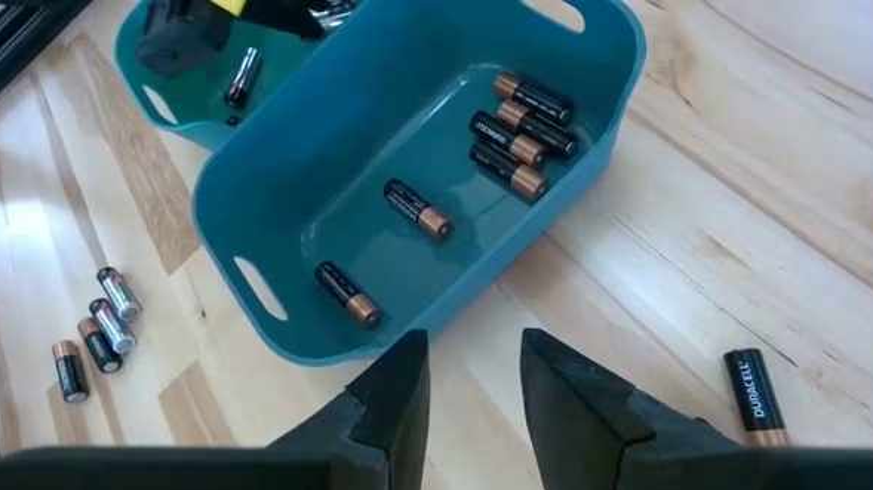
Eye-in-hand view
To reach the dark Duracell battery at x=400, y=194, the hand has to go left.
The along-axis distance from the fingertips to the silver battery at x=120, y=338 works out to 20.0cm.
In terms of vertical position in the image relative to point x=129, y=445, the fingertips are further up.
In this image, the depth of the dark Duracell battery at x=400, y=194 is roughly 28.1cm.
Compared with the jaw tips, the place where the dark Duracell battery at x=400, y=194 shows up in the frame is higher.
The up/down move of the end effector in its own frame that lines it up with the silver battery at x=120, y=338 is 10.5cm down.
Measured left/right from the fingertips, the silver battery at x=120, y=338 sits 22.4cm left.
